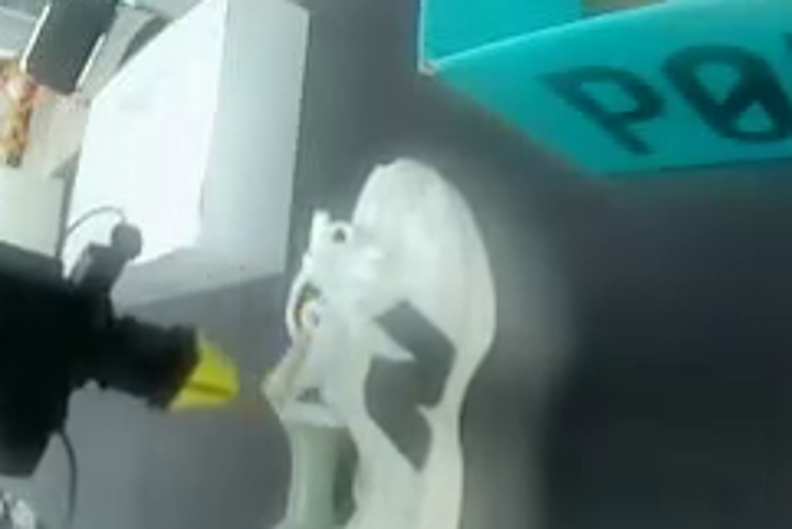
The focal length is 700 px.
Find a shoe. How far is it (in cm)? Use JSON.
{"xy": [392, 303], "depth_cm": 43.9}
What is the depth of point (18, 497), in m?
1.27
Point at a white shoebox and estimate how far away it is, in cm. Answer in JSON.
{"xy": [195, 126], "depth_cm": 62.9}
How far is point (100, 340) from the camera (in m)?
0.34
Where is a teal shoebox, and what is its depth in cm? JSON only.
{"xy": [678, 100], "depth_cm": 28.2}
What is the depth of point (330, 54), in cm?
64.6
